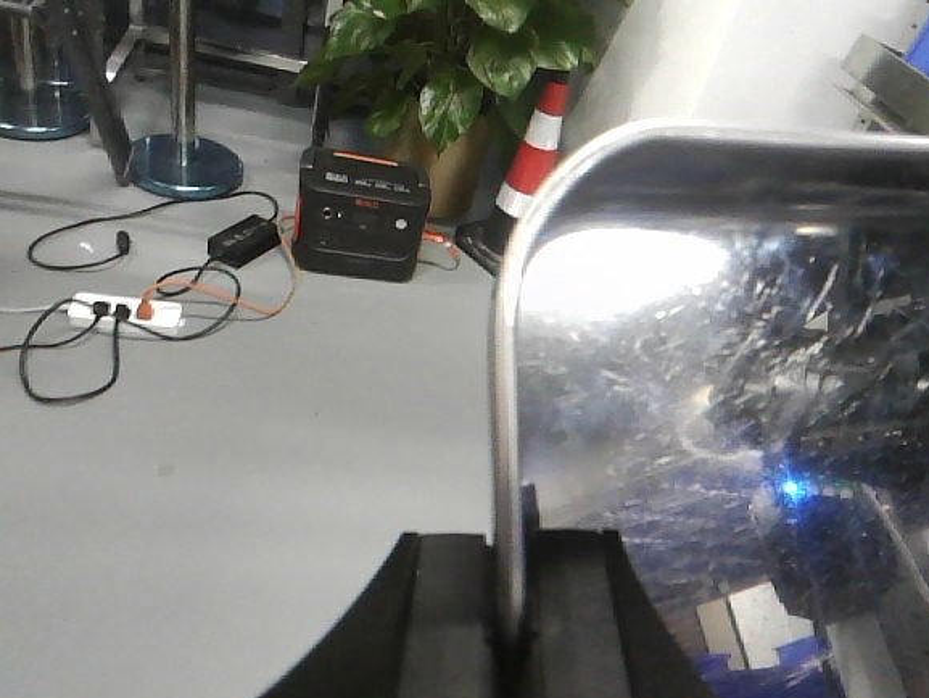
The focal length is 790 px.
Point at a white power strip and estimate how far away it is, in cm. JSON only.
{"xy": [129, 311], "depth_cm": 162.0}
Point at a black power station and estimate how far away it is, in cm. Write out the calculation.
Position in the image: (361, 215)
Edge pixels: (298, 201), (423, 226)
Apparent span = √((423 - 298)² + (226 - 201)²) = 127 px
True span ≈ 28.5 cm
Depth = focal length · true span / apparent span = 790 · 28.5 / 127 = 177.3 cm
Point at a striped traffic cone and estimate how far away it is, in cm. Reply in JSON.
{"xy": [538, 136], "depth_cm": 195.9}
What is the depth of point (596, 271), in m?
0.177
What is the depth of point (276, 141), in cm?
233.6
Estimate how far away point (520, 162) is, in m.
2.007
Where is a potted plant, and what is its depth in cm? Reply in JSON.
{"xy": [451, 49], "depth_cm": 187.4}
